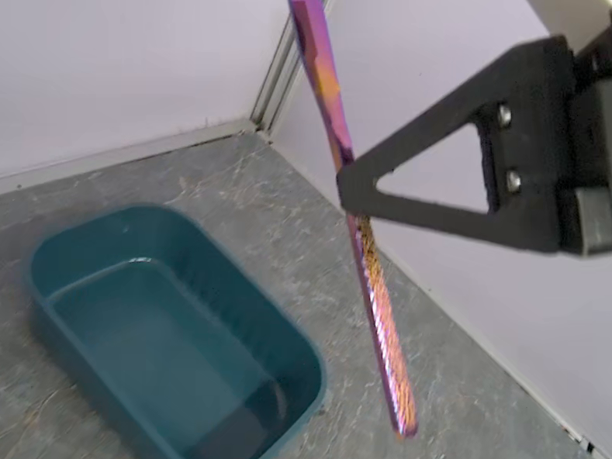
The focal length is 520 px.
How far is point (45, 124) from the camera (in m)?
0.545
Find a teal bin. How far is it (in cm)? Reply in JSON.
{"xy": [172, 340], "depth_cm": 48.1}
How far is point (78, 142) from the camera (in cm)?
59.3
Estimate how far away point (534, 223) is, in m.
0.175
